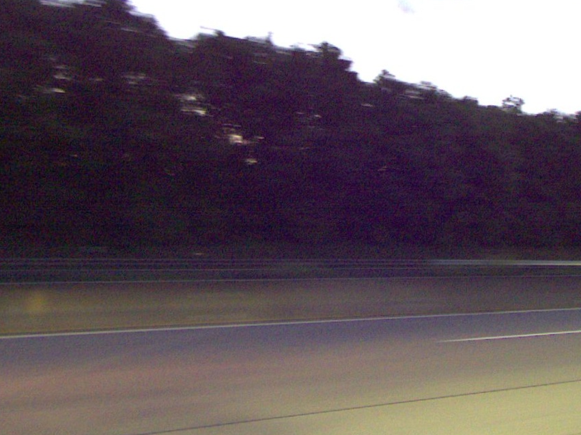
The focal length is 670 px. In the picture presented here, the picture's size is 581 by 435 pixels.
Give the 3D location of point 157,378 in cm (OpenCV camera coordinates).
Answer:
(-150, 178, 788)

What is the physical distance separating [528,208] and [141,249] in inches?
1159

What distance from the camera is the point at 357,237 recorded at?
44421 millimetres

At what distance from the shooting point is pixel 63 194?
36.2 metres

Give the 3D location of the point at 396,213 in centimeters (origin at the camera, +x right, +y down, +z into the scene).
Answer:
(707, -29, 4411)

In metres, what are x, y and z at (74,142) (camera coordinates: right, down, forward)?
(-10.41, -3.47, 34.86)

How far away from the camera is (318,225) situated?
1675 inches

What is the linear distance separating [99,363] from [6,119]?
2896cm

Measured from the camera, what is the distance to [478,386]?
23.4 ft

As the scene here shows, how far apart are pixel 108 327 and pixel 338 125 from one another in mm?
30767

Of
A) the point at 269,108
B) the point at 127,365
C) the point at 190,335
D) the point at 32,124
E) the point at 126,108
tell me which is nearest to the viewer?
the point at 127,365

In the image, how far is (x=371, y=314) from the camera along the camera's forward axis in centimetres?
1482

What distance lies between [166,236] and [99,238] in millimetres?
3472

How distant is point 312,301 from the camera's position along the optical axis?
571 inches

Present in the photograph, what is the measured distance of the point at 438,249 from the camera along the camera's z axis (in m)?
46.2

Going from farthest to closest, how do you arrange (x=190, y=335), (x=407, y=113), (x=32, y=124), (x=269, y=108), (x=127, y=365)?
(x=407, y=113) → (x=269, y=108) → (x=32, y=124) → (x=190, y=335) → (x=127, y=365)

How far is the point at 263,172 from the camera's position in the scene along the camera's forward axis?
136ft

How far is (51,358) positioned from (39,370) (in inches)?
33.9

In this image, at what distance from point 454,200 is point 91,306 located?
129 feet

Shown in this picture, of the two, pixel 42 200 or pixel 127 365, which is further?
pixel 42 200

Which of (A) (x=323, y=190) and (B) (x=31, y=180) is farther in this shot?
(A) (x=323, y=190)

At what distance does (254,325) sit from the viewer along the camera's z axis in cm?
1296
